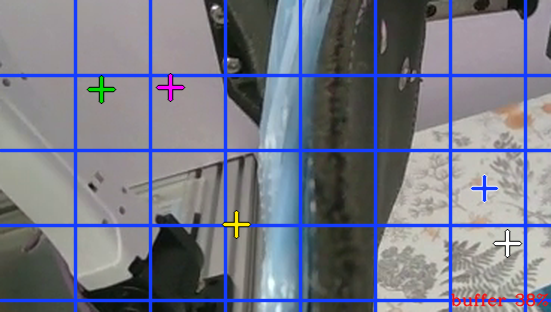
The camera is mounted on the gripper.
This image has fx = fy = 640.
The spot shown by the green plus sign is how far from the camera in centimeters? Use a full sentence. The spot shown by the green plus sign appears at a camera distance of 77.5 centimetres.
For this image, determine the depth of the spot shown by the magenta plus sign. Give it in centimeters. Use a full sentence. The spot shown by the magenta plus sign sits 77.3 centimetres from the camera.
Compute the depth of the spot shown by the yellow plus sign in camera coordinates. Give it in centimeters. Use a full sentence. Measured from the camera, the spot shown by the yellow plus sign is 72.5 centimetres away.
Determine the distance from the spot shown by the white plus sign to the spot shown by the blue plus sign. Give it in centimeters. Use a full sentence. From the spot shown by the white plus sign to the spot shown by the blue plus sign it is 7.9 centimetres.
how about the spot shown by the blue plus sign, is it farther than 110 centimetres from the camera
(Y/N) N
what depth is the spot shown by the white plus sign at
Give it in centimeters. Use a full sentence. In this image, the depth of the spot shown by the white plus sign is roughly 56.9 centimetres.
